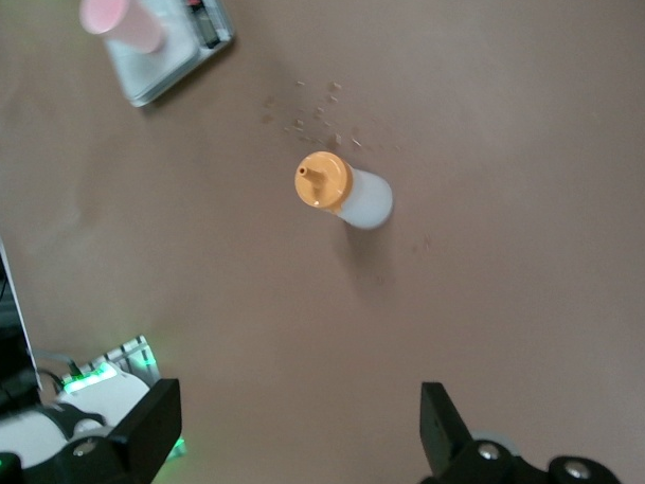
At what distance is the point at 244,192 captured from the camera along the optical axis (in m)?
0.603

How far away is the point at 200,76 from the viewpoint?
25.22 inches

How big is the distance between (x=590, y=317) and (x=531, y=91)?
261mm

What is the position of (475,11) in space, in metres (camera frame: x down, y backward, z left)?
(-0.281, -0.490, -0.185)

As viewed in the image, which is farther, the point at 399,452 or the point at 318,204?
the point at 399,452

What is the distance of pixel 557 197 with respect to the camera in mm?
449

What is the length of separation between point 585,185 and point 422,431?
409mm

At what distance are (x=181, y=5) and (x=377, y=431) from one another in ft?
2.212

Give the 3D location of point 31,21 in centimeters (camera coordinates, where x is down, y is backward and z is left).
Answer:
(-42.5, -79.5, 56.1)

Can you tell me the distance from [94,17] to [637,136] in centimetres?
68.8

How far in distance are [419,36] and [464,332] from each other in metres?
0.372

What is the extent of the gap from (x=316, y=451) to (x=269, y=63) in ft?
1.798

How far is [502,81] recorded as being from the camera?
47.5 centimetres

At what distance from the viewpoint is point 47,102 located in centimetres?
77.1

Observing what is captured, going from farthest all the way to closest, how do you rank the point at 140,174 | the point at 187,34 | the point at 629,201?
the point at 140,174
the point at 187,34
the point at 629,201

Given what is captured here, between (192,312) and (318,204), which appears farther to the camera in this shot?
(192,312)

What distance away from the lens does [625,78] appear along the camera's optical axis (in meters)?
0.429

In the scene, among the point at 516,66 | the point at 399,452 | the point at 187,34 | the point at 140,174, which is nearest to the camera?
the point at 516,66

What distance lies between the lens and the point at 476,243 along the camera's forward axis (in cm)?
48.0

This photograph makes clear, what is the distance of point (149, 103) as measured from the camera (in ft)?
2.223

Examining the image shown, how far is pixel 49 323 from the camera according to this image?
749 mm

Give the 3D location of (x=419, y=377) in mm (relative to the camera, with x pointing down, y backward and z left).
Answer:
(166, -499, -119)

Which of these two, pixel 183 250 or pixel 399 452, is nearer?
pixel 399 452
